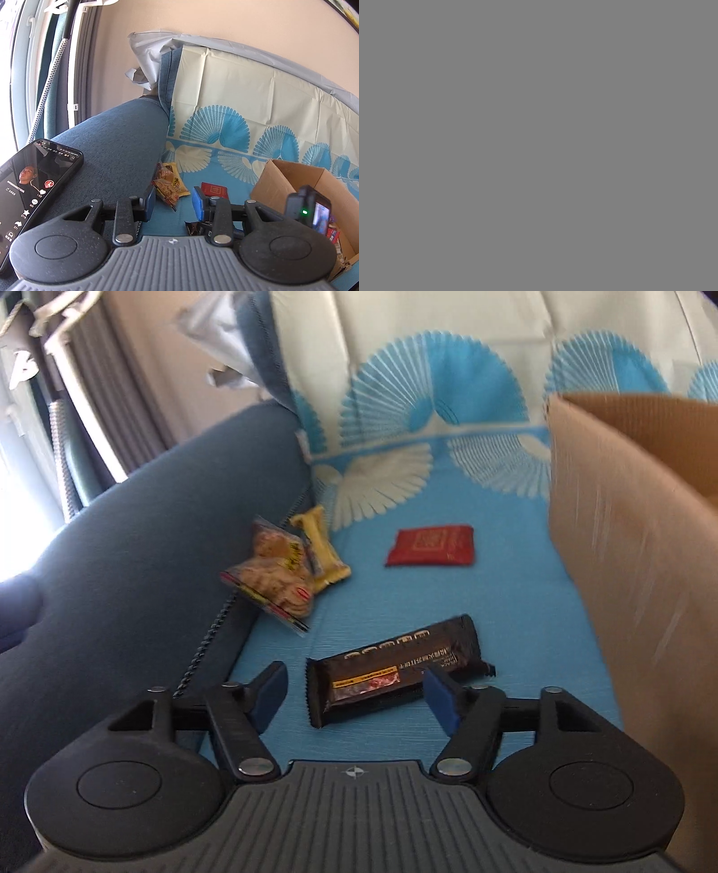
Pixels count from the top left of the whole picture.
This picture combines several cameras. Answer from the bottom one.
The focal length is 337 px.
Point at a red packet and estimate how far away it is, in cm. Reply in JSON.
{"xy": [431, 547], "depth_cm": 30.1}
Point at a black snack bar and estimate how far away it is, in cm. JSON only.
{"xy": [395, 671], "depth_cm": 20.2}
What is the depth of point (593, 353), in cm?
30.6
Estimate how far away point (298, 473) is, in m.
0.426
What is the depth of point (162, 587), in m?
0.212
